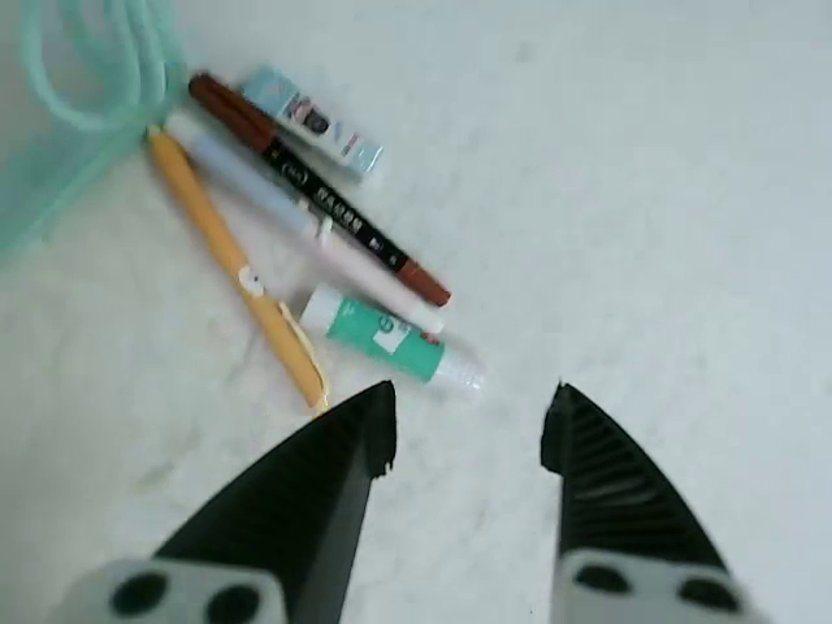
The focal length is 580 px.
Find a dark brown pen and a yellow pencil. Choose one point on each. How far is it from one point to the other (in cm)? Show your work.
Dark brown pen: at (252, 126), depth ≈ 25.0 cm
Yellow pencil: at (290, 345), depth ≈ 24.8 cm
Gap in the image plane ≈ 9.4 cm
Depth gap = 25.0 - 24.8 = 0.2 cm
Straight-line distance = √(gap in the image plane² + depth gap²) = √(9.4² + 0.2²) = 9.4 cm
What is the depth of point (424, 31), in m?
0.272
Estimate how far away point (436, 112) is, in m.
0.272
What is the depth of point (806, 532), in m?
0.301
